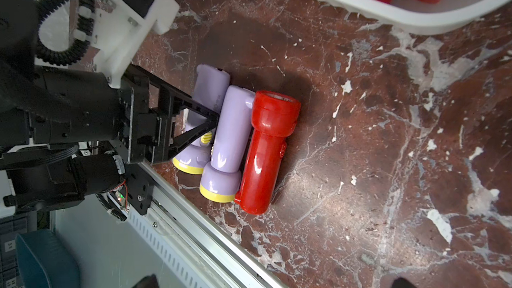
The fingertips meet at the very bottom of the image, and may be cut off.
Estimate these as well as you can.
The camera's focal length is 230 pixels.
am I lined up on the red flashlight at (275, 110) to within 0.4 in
no
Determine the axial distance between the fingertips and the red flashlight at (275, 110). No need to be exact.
14 cm
